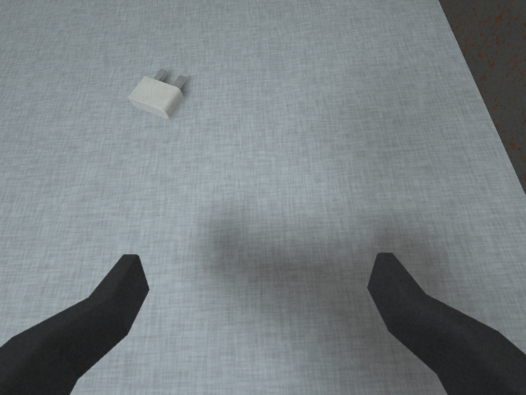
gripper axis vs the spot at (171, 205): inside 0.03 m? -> No
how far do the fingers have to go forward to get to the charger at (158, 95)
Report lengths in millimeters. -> 157
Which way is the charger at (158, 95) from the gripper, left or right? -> left
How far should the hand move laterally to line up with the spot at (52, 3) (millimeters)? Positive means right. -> -255
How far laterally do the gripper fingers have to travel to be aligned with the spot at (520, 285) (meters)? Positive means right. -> 0.173
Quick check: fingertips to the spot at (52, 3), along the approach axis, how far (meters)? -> 0.302
